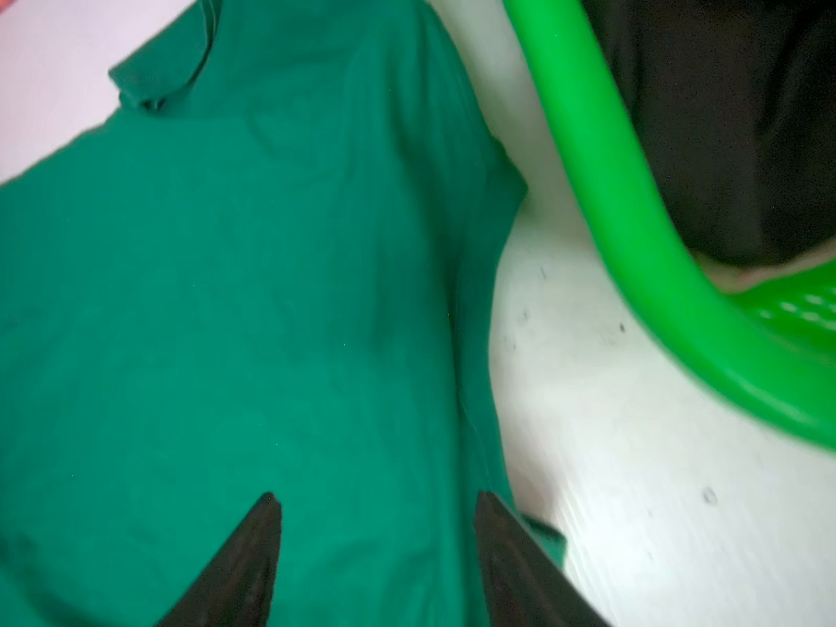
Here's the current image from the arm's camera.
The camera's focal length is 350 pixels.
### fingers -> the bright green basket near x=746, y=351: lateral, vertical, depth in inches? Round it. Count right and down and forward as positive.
3, -2, 0

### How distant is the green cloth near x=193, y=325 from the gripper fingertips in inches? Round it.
7

